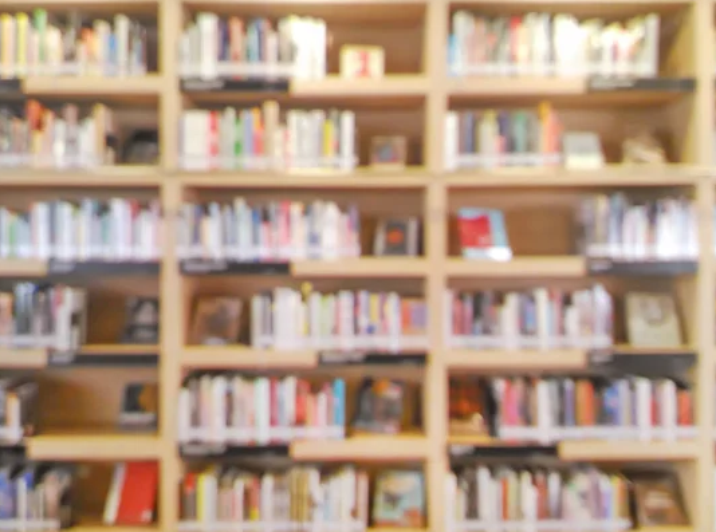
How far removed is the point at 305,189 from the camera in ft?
12.1

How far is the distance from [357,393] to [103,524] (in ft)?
4.28

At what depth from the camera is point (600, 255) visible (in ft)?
11.0

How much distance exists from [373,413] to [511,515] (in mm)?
748

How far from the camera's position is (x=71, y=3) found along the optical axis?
3330 millimetres

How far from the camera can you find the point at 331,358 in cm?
331

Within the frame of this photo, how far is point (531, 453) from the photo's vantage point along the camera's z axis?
335 cm

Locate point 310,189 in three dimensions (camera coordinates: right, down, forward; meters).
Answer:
(-0.23, -0.37, 3.69)

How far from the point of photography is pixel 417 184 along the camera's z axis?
3324 mm

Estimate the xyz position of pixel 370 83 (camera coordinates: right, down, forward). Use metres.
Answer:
(0.06, -0.80, 3.32)

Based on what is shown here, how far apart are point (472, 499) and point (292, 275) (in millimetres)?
1270

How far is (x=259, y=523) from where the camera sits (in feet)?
10.9

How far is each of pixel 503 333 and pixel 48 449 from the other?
207 centimetres

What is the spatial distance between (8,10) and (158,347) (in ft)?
5.60

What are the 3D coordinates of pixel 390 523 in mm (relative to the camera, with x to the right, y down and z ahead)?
(146, 1151, 3398)

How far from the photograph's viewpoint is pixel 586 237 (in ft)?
11.4

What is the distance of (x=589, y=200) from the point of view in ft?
11.3

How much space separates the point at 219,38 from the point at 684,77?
207cm
